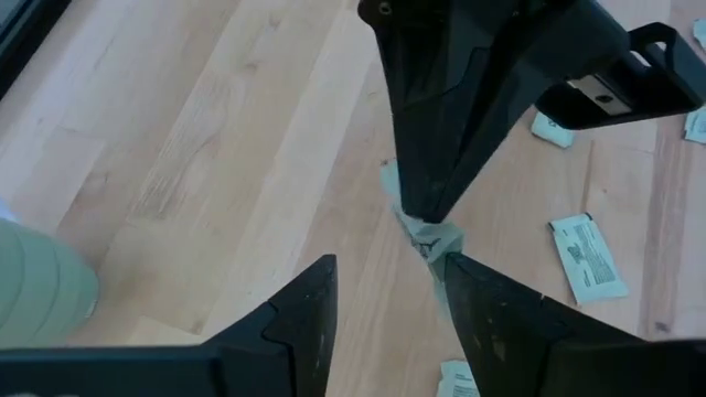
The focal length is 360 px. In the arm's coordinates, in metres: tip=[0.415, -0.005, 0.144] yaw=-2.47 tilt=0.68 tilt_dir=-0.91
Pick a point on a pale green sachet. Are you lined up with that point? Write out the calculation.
Pale green sachet: pixel (432, 236)
Spot straight below the gripper: (370, 299)
Offset right in the image ~ 0.014 m
Offset up in the image ~ 0.009 m
Image right, in the arm's axes = (cos(yaw), sin(yaw)) = (cos(-2.47), sin(-2.47)) = (-0.783, -0.622)
Image up, in the arm's axes = (-sin(yaw), cos(yaw)) = (0.622, -0.783)
Move = offset right * image right + offset up * image up = 0.014 * (-0.783, -0.622) + 0.009 * (0.622, -0.783) = (-0.005, -0.016) m
New position = tip + move = (0.415, -0.005) + (-0.005, -0.016) = (0.410, -0.021) m
Length of the move = sqrt((-0.005)**2 + (-0.016)**2) = 0.017 m
Lined up (within 0.02 m)? 0.017 < 0.02, so yes
